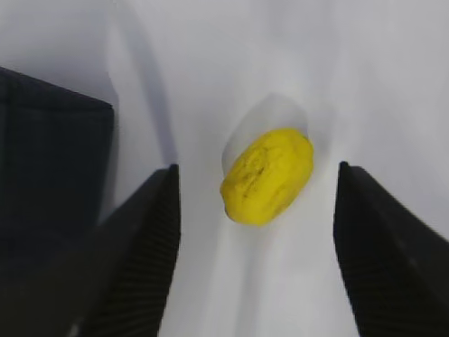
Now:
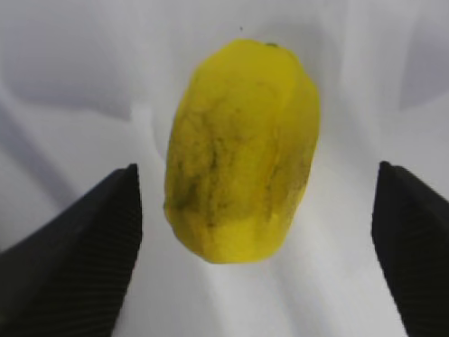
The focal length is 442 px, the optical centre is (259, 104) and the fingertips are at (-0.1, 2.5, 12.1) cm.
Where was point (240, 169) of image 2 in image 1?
[270, 178]
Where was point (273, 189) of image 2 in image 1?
[279, 194]
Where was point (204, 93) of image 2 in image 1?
[270, 142]
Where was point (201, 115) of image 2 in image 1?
[265, 149]
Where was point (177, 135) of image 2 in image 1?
[249, 153]
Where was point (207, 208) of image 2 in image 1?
[247, 188]
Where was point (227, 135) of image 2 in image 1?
[272, 162]
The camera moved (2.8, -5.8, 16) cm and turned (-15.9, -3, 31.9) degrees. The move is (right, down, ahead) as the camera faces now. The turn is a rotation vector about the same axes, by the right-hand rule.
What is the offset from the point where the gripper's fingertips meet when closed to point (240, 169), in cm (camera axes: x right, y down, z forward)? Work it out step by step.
Match in image 1: (270, 178)
Lens distortion: small
Corrected for the turn = (270, 178) rotated by (15.9, 3, -31.9) degrees = (296, 37)
Disparity in y = 37 - 169 = -132 px
Pixels from centre = 37 - 104 = -67 px
Depth = (focal length * move down - pixels from centre * move ahead) / disparity = (442 * (-5.8) - (-67) * 16) / (-132) = (-2563.6 - (-1072)) / (-132) = -1491.6 / (-132) = 11.3 cm
Right of the camera = (x - centre x) * depth / focal length = (240 - 259) * 11.3 / 442 = -0.5 cm
Down from the camera = (y - centre y) * depth / focal length = (169 - 104) * 11.3 / 442 = 1.7 cm
From the fingertips = (right, down, depth) - fingertips = (-0.5, 1.7, 11.3) - (-0.1, 2.5, 12.1) = (-0.4, -0.8, -0.8) cm
If I closed now, would that point be between the fingertips? maybe
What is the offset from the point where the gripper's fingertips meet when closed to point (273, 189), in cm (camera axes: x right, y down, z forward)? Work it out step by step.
Match in image 1: (279, 194)
Lens distortion: small
Corrected for the turn = (279, 194) rotated by (15.9, 3, -31.9) degrees = (312, 46)
Disparity in y = 46 - 189 = -143 px
Pixels from centre = 46 - 104 = -58 px
Depth = (focal length * move down - pixels from centre * move ahead) / disparity = (442 * (-5.8) - (-58) * 16) / (-143) = (-2563.6 - (-928)) / (-143) = -1635.6 / (-143) = 11.4 cm
Right of the camera = (x - centre x) * depth / focal length = (273 - 259) * 11.4 / 442 = 0.4 cm
Down from the camera = (y - centre y) * depth / focal length = (189 - 104) * 11.4 / 442 = 2.2 cm
From the fingertips = (right, down, depth) - fingertips = (0.4, 2.2, 11.4) - (-0.1, 2.5, 12.1) = (0.5, -0.3, -0.7) cm
If I closed now, would that point be between the fingertips? yes
